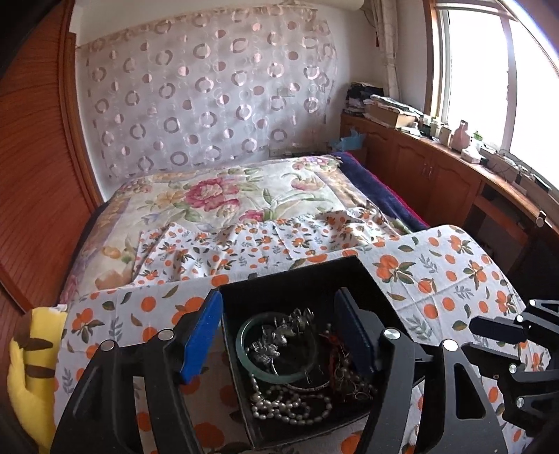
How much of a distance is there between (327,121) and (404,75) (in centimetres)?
94.9

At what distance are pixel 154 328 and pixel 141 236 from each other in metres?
0.666

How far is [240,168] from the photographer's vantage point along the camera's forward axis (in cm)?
118.1

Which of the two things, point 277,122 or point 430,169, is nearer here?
point 430,169

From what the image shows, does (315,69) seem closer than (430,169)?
No

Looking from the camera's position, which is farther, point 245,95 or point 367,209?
point 245,95

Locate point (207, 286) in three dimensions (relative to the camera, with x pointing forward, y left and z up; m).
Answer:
(0.236, 0.083, -0.057)

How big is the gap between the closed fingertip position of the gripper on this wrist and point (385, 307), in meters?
0.091

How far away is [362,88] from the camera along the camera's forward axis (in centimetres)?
154.8

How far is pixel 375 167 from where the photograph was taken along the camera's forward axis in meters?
1.653

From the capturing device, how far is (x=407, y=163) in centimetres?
129.8

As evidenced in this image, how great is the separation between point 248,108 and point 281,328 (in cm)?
191.9

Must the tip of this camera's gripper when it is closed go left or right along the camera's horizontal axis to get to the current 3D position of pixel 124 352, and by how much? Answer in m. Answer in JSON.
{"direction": "left", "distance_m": 0.062}

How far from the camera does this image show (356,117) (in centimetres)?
169.6

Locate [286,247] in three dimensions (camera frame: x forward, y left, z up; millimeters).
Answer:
(669, -22, -32)

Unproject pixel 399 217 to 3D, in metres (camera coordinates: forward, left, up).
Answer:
(0.819, -0.517, 0.085)

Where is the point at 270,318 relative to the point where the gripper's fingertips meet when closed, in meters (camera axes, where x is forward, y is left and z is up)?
(0.054, 0.008, -0.039)

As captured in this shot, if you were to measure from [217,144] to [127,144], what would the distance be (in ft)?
2.851

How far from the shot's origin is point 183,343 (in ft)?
0.229

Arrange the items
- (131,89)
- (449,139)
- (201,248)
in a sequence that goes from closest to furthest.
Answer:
1. (201,248)
2. (449,139)
3. (131,89)

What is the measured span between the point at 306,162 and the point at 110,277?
1.157 metres

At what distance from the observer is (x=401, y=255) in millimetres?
265

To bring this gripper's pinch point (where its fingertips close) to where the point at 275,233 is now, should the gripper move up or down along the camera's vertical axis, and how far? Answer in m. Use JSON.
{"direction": "up", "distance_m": 0.049}

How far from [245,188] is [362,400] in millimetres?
972

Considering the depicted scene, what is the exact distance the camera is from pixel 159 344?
6.6cm

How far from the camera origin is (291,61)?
4.658ft

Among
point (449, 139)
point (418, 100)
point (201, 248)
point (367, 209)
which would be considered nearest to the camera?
point (201, 248)
